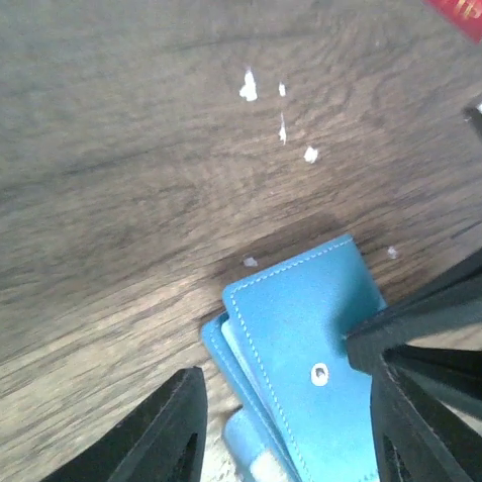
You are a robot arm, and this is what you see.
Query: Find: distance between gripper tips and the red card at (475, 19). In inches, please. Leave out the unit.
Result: 10.2
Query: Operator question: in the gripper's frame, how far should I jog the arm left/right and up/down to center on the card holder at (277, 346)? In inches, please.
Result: left 0.2 and down 1.5
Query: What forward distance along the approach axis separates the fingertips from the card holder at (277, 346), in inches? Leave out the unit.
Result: 2.5
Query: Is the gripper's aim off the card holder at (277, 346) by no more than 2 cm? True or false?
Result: False.
